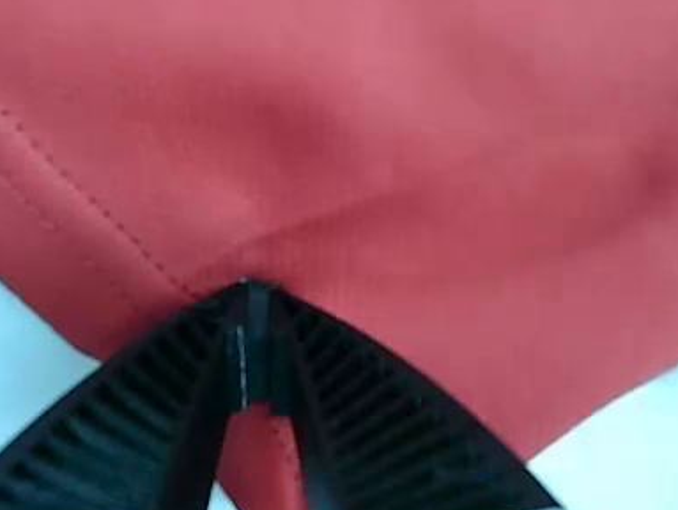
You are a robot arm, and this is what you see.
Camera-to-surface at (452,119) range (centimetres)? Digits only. 13.8
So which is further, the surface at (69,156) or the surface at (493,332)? surface at (493,332)
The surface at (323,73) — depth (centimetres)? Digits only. 12.5
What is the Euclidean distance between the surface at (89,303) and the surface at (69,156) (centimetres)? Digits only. 2.5
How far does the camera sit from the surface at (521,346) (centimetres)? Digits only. 15.4
